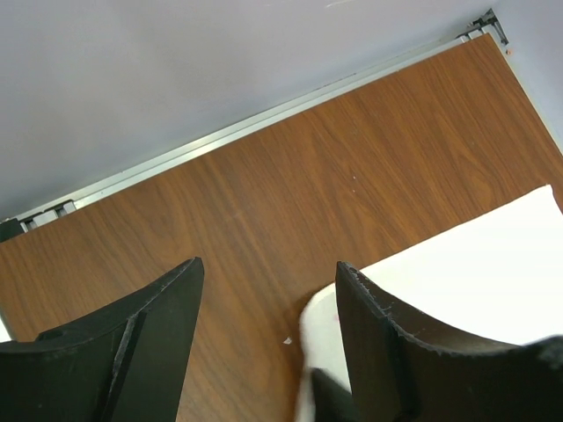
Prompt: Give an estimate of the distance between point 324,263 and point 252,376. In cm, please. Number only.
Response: 14

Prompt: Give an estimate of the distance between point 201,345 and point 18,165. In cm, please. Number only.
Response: 24

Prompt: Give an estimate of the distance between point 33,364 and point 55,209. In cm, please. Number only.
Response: 36

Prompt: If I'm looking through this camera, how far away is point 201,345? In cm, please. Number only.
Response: 34

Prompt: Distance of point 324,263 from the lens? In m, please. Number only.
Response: 0.39

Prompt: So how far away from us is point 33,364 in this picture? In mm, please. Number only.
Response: 49

